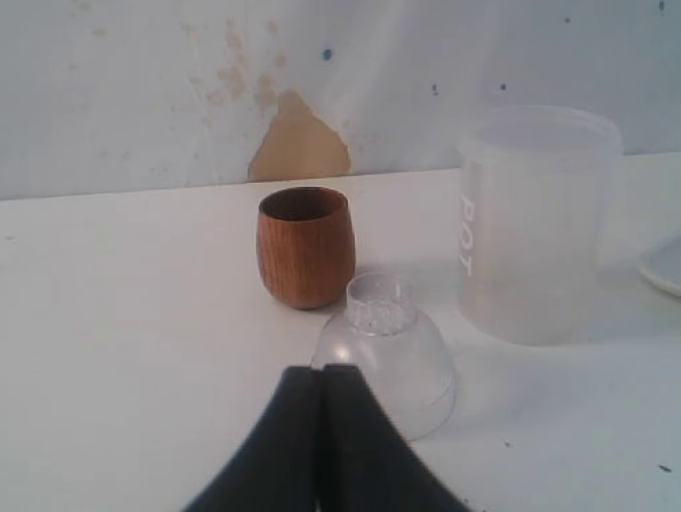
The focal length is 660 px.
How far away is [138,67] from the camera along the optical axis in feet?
2.225

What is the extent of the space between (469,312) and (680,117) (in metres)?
0.460

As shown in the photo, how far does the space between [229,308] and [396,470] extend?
444 mm

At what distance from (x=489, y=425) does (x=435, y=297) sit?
0.145 metres

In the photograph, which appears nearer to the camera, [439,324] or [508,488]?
[508,488]

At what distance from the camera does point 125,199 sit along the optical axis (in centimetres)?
72.1

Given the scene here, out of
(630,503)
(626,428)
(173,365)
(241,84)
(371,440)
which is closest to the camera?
(371,440)

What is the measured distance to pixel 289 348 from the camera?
0.467 m

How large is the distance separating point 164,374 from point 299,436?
1.234ft

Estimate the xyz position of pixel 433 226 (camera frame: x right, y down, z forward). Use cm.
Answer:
(8.8, -2.8, 63.6)

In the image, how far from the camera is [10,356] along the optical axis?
0.468 m

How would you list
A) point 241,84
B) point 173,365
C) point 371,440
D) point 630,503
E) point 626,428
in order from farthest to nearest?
1. point 241,84
2. point 173,365
3. point 626,428
4. point 630,503
5. point 371,440

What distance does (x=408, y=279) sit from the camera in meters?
0.549

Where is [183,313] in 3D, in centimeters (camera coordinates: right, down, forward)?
(-12.1, 4.4, 51.1)

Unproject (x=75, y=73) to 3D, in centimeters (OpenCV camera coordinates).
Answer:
(-27.4, -18.8, 67.3)

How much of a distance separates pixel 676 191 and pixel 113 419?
57.6cm

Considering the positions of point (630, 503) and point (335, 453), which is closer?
point (335, 453)

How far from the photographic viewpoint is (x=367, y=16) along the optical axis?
68.3 cm

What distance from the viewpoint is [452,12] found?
2.267 feet

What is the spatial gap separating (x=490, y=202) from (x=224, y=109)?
0.382m

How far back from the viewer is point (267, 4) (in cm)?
66.5

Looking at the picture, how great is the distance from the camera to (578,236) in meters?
0.434

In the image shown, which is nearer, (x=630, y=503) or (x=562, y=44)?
(x=630, y=503)
